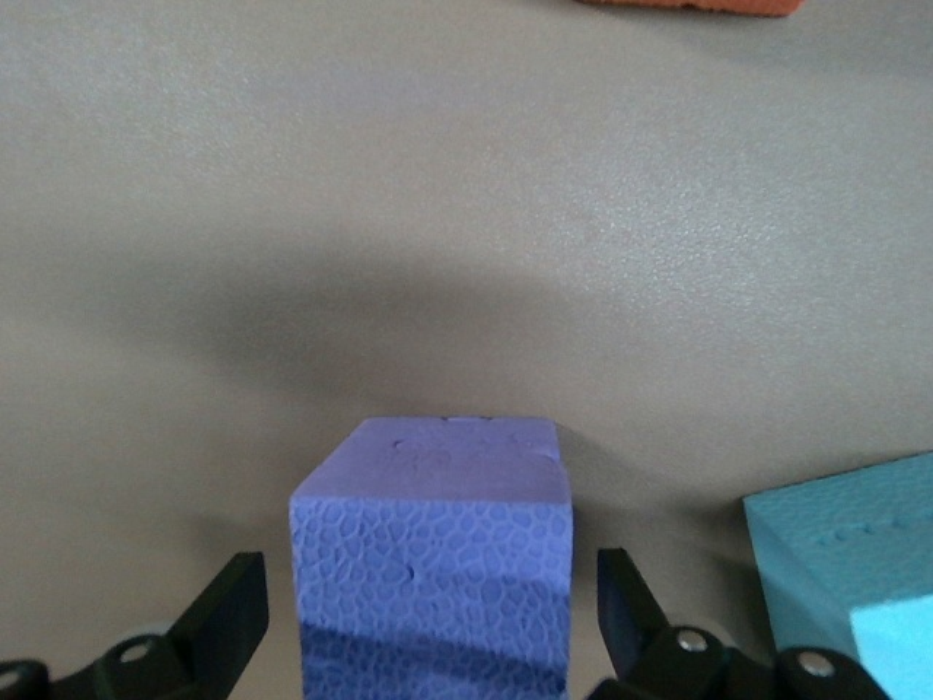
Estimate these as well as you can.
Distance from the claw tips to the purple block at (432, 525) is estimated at 2.3 in.
